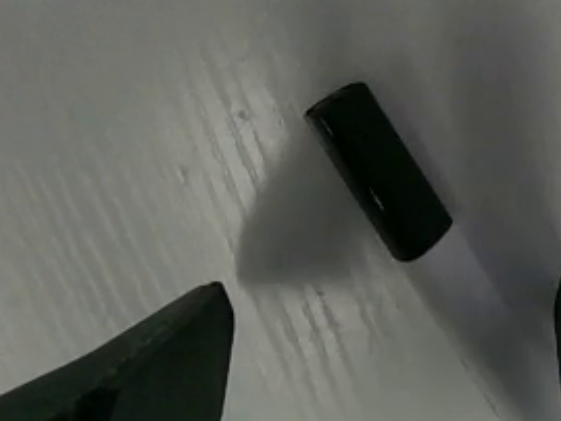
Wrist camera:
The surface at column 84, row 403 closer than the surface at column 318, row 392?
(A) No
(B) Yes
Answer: B
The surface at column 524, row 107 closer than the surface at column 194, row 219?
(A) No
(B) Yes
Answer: B
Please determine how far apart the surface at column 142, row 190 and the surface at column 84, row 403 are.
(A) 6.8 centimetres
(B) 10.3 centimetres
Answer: A
